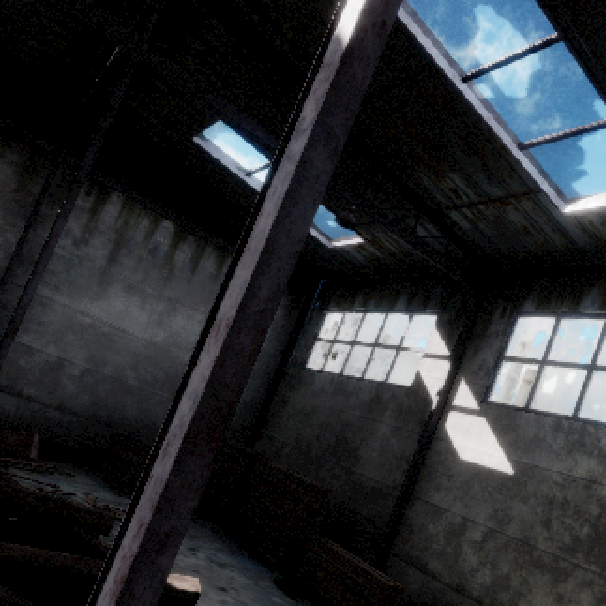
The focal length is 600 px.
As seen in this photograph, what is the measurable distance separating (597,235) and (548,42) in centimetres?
390

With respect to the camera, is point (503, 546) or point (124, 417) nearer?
point (503, 546)

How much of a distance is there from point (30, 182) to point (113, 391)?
18.5 ft

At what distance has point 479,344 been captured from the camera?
41.8ft

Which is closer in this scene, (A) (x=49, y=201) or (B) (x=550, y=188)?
(B) (x=550, y=188)

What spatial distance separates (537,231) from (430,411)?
430cm

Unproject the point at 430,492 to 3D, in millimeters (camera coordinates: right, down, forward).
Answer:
(2672, 3983, 11875)

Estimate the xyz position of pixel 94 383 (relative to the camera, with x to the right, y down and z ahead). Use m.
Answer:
(-5.66, 2.38, 17.41)

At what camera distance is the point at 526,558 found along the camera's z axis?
9.28 m

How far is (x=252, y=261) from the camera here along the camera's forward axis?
2117mm

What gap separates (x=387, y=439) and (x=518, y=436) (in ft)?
12.7

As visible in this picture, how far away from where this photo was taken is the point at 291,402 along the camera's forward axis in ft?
60.8

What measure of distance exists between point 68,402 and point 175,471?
16481 millimetres

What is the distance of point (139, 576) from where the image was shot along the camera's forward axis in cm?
180

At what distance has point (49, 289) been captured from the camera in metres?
17.0

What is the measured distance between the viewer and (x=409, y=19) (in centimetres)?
873

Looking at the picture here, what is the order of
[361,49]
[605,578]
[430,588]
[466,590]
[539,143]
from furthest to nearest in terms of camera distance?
[430,588] > [466,590] > [539,143] > [605,578] > [361,49]

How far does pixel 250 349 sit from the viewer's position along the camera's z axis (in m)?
1.99

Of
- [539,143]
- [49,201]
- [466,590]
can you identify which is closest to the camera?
[539,143]

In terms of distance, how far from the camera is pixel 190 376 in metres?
2.14

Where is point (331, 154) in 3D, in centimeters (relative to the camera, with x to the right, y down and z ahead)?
(11, -47, 213)

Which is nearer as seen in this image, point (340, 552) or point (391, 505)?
point (340, 552)

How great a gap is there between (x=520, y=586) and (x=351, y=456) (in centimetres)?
617
